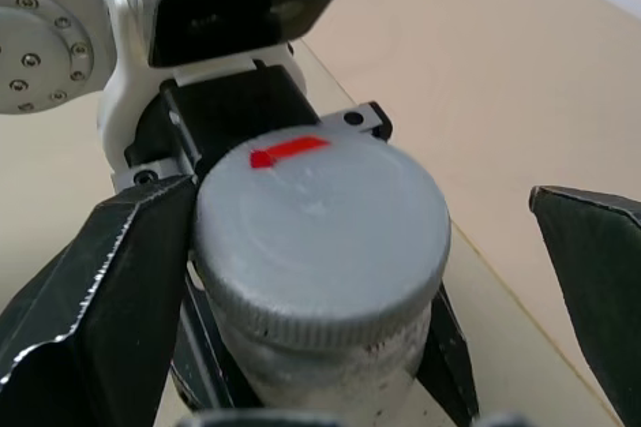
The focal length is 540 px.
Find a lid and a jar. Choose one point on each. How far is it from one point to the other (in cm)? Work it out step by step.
Lid: pixel (319, 224), depth ≈ 9.6 cm
Jar: pixel (317, 356), depth ≈ 8.7 cm
Offset in the image plane ≈ 2.0 cm
Depth offset = 9.6 − 8.7 = 0.9 cm
Total distance = √(offset in the image plane² + depth offset²) = √(2.0² + 0.9²) = 2.2 cm
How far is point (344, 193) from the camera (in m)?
0.102
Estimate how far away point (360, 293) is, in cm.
8.5
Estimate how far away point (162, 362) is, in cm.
7.8
